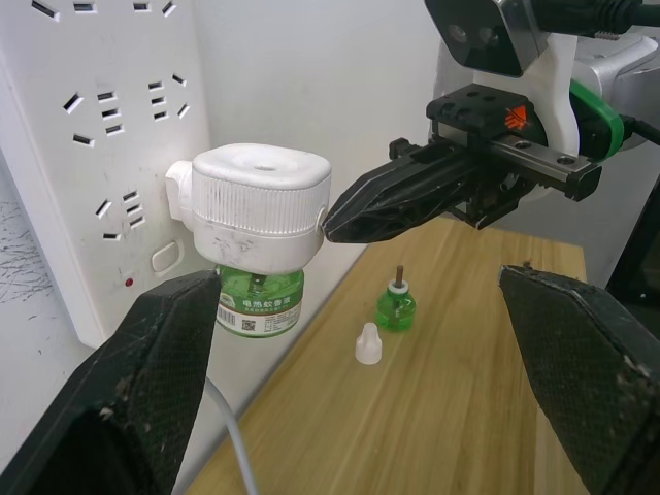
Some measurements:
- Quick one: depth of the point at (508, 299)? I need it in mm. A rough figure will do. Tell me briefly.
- It's about 100 mm away.
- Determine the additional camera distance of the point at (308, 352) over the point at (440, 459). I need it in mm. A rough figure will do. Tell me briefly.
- Roughly 86 mm farther from the camera.
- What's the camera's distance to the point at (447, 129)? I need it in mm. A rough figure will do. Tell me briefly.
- I'd say 185 mm.
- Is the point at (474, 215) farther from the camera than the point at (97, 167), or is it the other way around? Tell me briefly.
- Looks like the point at (474, 215).
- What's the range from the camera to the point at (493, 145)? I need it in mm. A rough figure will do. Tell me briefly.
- Close to 173 mm.
